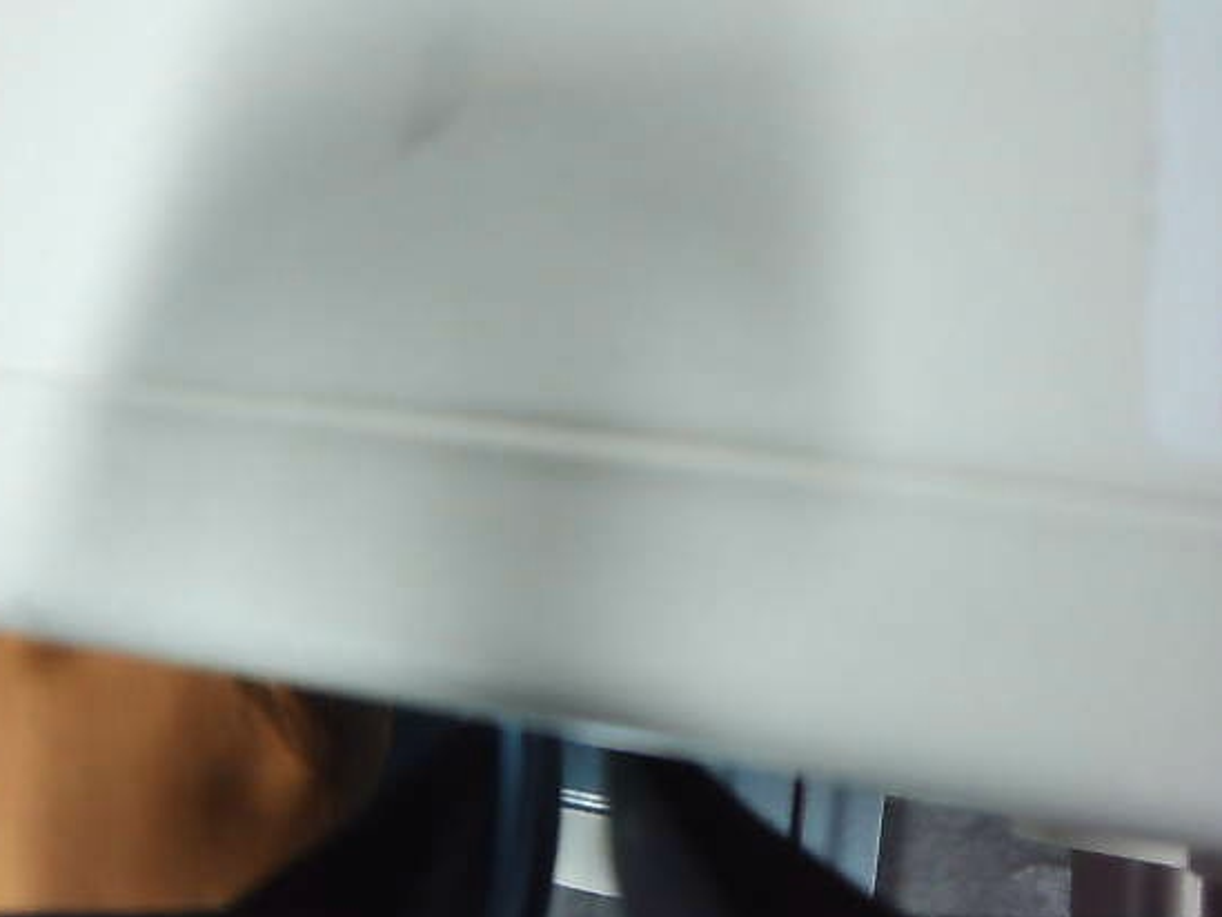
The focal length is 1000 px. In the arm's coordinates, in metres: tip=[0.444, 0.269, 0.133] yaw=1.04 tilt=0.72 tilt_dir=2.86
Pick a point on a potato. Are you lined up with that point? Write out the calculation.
Potato: pixel (74, 780)
Spot straight below the gripper: (555, 724)
Gap right in the image ≈ -0.048 m
Gap up in the image ≈ -0.009 m
Image right, in the arm's axes = (cos(yaw), sin(yaw)) = (cos(1.04), sin(1.04)) = (0.506, 0.862)
Image up, in the arm's axes = (-sin(yaw), cos(yaw)) = (-0.862, 0.506)
Move = gap right × image right + gap up × image up = -0.048 × (0.506, 0.862) + (-0.009) × (-0.862, 0.506) = (-0.017, -0.046) m
New position = tip + move = (0.444, 0.269) + (-0.017, -0.046) = (0.427, 0.223) m
Distance to move = √((-0.017)² + (-0.046)²) = 0.049 m
Lined up (within 0.02 m)? 0.049 ≥ 0.02, so no
